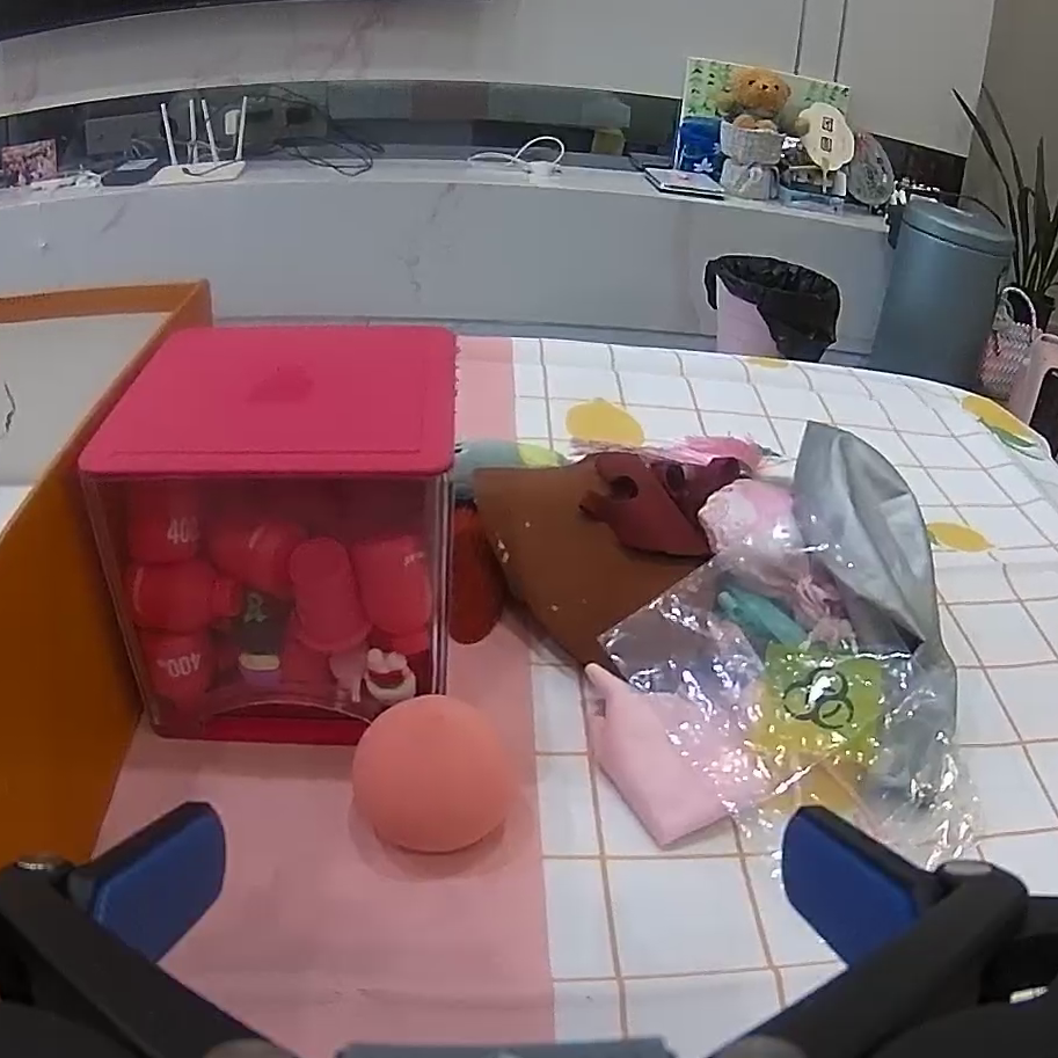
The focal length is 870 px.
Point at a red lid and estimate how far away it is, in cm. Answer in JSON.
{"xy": [282, 403], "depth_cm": 27.2}
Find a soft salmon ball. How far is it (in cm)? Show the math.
Position in the image: (435, 775)
Edges: (351, 775), (515, 775)
Apparent span = 515 - 351 = 164 px
Actual span ≈ 5.1 cm
Depth = focal length × actual span / apparent span = 870 × 5.1 / 164 = 27.1 cm
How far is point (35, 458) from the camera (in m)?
0.418
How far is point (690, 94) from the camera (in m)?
1.626
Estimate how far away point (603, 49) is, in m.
1.573
